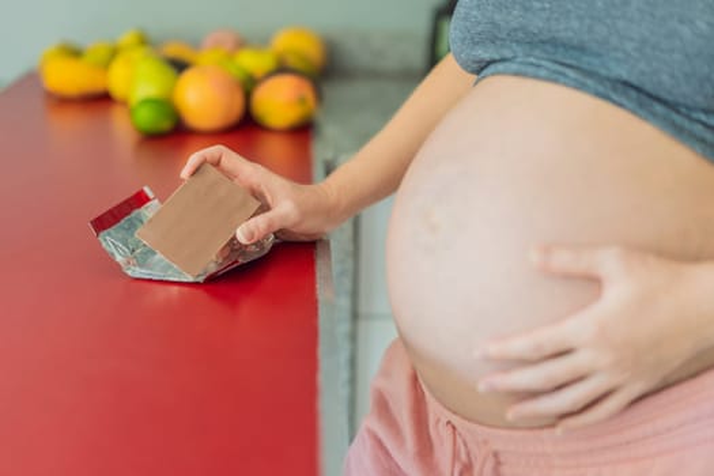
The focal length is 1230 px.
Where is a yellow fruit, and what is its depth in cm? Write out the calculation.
Position in the image: (208, 98)
Edges: (177, 82), (242, 116)
Span in the image = sqrt((242 - 177)^2 + (116 - 82)^2) = 73 px
Real span ≈ 9.2 cm
Distance = focal length * real span / span in the image = 1230 * 9.2 / 73 = 155.0 cm
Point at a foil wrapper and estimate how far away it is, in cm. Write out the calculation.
Position in the image: (150, 259)
Edges: (90, 226), (264, 255)
Span in the image = sqrt((264 - 90)^2 + (255 - 226)^2) = 176 px
Real span ≈ 16.6 cm
Distance = focal length * real span / span in the image = 1230 * 16.6 / 176 = 116.0 cm
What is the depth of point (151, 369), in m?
1.023
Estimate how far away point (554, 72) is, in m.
1.087
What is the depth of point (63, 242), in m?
1.206
